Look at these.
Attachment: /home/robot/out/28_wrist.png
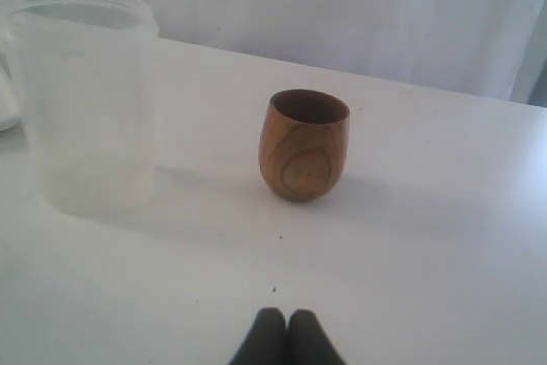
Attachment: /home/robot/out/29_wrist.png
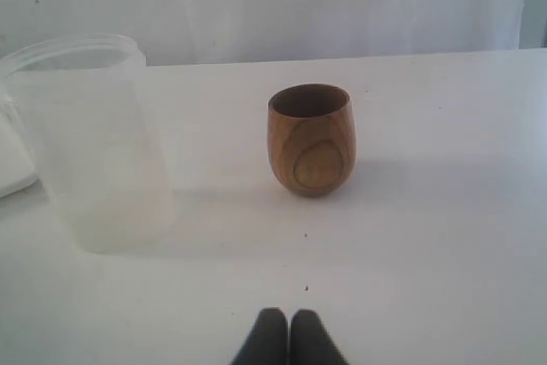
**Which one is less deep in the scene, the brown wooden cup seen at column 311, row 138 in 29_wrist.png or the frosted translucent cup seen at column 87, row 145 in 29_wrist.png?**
The frosted translucent cup.

